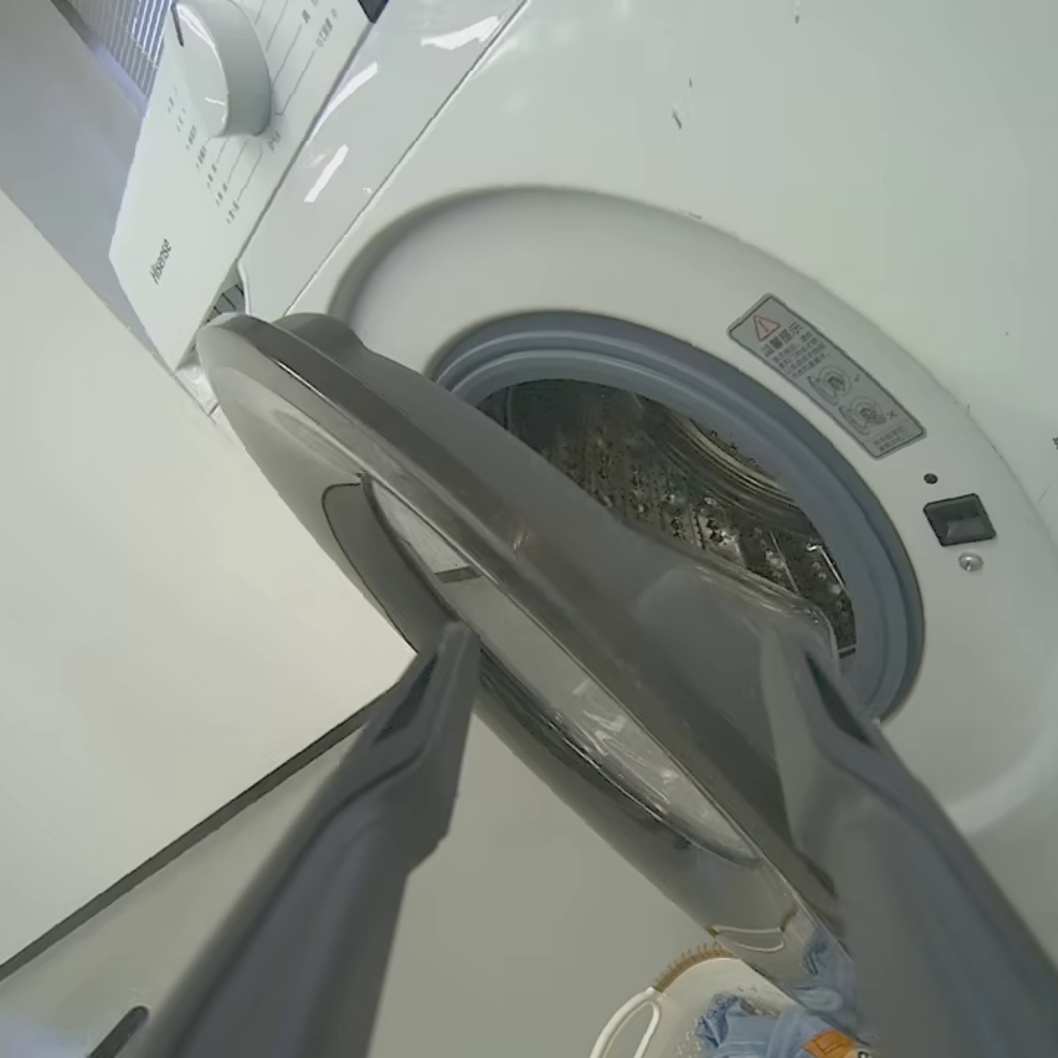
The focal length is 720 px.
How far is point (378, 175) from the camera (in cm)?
29.5
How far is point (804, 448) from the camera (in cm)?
29.1
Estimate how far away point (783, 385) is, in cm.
27.6
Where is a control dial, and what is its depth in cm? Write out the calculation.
Pixel: (225, 58)
Edge pixels: (179, 72), (266, 62)
Size in the image = √((266 − 179)² + (72 − 62)²) = 88 px
Real size ≈ 3.8 cm
Distance = focal length × real size ÷ size in the image = 720 × 3.8 ÷ 88 = 31.1 cm
